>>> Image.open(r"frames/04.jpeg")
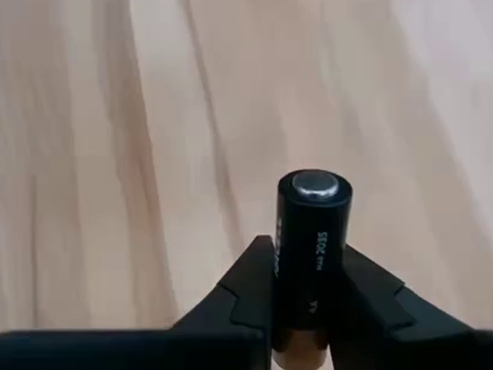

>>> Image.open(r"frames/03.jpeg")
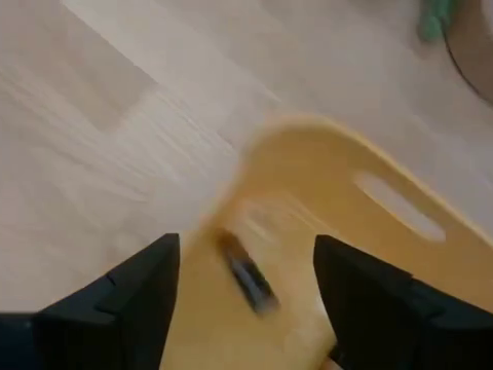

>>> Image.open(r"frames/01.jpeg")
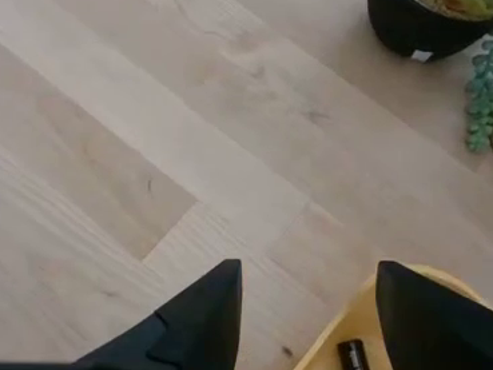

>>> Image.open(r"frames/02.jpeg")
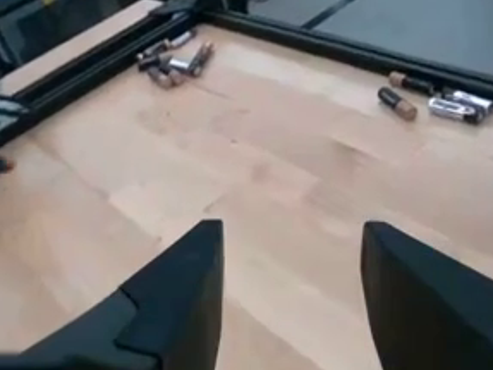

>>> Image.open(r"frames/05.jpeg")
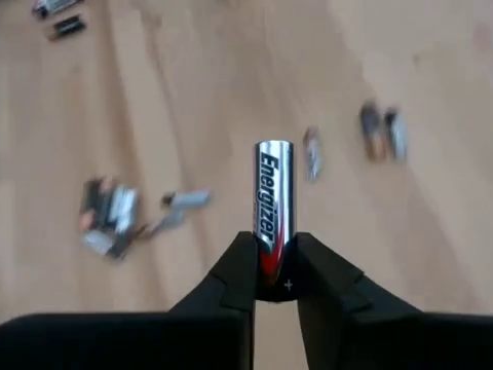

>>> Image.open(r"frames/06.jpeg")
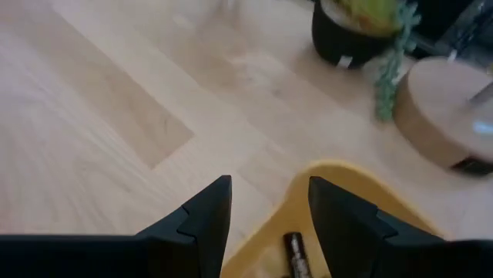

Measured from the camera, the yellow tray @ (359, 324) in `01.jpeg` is 228 mm away.
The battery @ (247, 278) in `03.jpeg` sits 197 mm from the camera.
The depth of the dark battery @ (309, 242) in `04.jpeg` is 77 mm.
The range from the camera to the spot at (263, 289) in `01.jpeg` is 239 mm.
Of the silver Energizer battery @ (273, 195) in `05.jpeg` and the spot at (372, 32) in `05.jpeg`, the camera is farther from the spot at (372, 32) in `05.jpeg`.
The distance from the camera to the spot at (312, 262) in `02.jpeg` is 437 mm.
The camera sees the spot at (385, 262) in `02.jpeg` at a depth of 93 mm.
